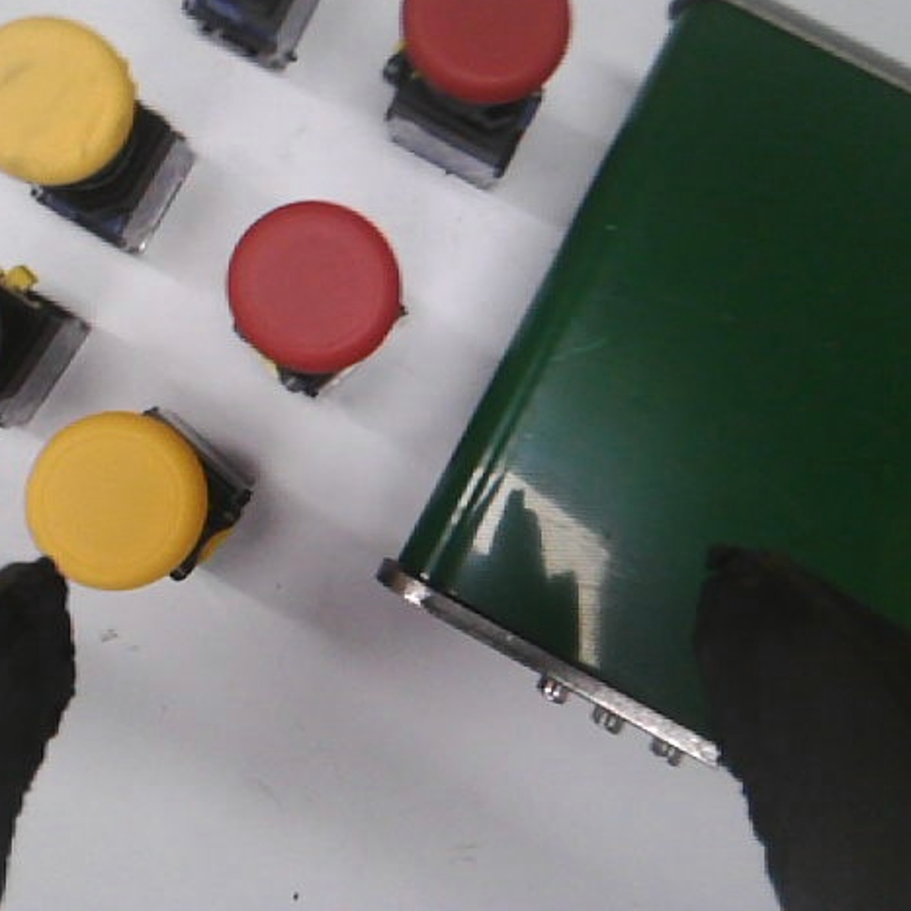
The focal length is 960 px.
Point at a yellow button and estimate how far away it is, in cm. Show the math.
Location: (45, 98)
Opposite edges: (46, 18), (46, 184)
Apparent span = 184 - 18 = 166 px
Physical span ≈ 3.6 cm
Distance from the camera = focal length × physical span / apparent span = 960 × 3.6 / 166 = 20.8 cm
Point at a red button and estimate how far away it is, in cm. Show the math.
Location: (485, 32)
Opposite edges: (405, 38), (567, 38)
Apparent span = 567 - 405 = 162 px
Physical span ≈ 3.6 cm
Distance from the camera = focal length × physical span / apparent span = 960 × 3.6 / 162 = 21.3 cm
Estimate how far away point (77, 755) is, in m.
0.275
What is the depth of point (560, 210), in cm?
28.6
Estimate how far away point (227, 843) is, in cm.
27.4
